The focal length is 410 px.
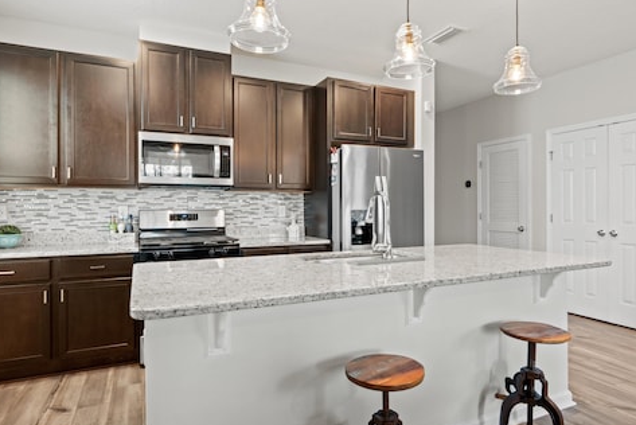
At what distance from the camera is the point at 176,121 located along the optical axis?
3482 mm

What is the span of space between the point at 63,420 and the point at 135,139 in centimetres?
210

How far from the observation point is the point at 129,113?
136 inches

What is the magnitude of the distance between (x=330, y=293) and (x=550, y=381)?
178 cm

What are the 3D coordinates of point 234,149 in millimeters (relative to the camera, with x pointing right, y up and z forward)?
(-757, 568, 3800)

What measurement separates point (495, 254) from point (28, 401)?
2.98 m

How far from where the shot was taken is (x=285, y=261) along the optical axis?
2.16 metres

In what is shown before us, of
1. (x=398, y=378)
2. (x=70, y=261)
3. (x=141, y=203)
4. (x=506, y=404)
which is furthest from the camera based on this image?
(x=141, y=203)

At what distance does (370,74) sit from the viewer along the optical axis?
4.61 metres

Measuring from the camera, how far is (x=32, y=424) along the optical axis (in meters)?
2.31

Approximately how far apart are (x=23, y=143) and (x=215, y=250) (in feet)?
5.40

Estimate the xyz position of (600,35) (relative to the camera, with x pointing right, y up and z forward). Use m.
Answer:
(2.45, 1.53, 3.55)

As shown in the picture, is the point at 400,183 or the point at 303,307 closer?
the point at 303,307

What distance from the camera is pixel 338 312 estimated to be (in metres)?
1.79

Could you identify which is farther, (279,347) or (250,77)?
(250,77)

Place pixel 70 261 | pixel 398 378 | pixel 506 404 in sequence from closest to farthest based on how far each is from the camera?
pixel 398 378, pixel 506 404, pixel 70 261

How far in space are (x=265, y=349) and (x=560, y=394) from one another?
1880 millimetres

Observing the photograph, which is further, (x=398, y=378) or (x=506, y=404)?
(x=506, y=404)

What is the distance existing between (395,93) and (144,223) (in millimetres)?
2730

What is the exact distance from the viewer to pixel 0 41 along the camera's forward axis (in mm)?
3278

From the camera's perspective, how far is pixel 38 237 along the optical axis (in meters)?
3.46

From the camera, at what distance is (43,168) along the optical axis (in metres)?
3.24

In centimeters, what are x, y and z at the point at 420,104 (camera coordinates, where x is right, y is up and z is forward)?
(106, 112, 428)
